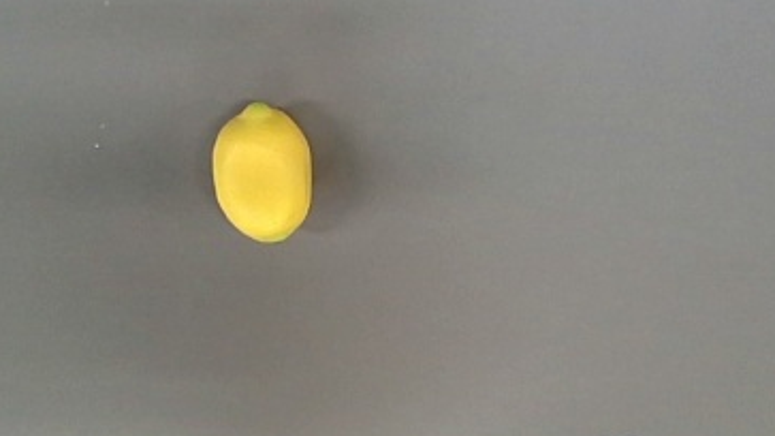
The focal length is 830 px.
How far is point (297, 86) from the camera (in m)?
0.546
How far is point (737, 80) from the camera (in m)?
0.532
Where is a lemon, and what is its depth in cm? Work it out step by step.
Location: (263, 169)
Edges: (263, 101), (263, 242)
Apparent size = 242 - 101 = 141 px
True size: about 8.9 cm
Distance from the camera = focal length * true size / apparent size = 830 * 8.9 / 141 = 52.4 cm
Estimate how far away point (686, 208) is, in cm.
55.8
